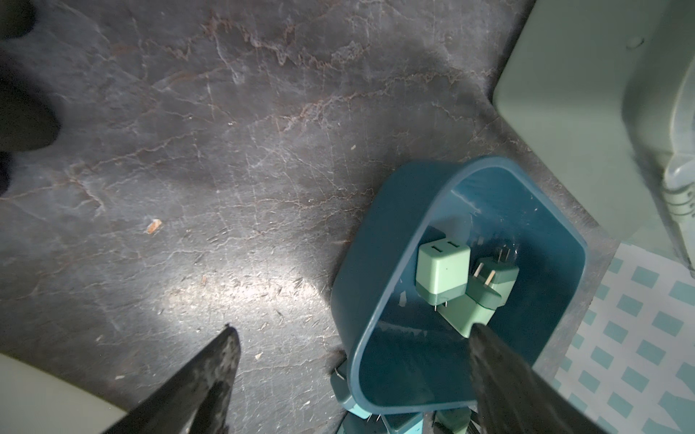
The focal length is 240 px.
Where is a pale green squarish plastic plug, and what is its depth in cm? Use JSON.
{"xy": [442, 255], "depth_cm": 19.9}
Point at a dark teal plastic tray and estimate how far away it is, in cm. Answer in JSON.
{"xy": [479, 201], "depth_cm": 22.4}
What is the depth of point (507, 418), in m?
0.08
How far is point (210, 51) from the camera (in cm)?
11.6
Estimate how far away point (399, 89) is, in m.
0.16
